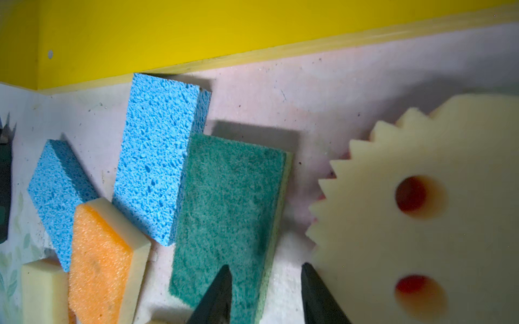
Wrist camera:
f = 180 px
A list sorted from nearest to farthest from the camera puts the dark green sponge @ (224, 202) before the round smiley sponge @ (421, 224). Is that order wrong or correct?
1. wrong
2. correct
Answer: 1
If a robot used the round smiley sponge @ (421, 224)'s position as its estimate of where the dark green sponge @ (224, 202) is, which way would that estimate be off in the image, right or left?
1. left
2. right
Answer: 2
If two balls were rolled at equal speed straight from the camera, one to the round smiley sponge @ (421, 224) and one to the dark green sponge @ (224, 202), which object would be hit first, the dark green sponge @ (224, 202) or the round smiley sponge @ (421, 224)?
1. the round smiley sponge
2. the dark green sponge
Answer: 1
Poking the round smiley sponge @ (421, 224) so it moves toward the image's vertical centre line: right or left side?
1. right
2. left
Answer: 1
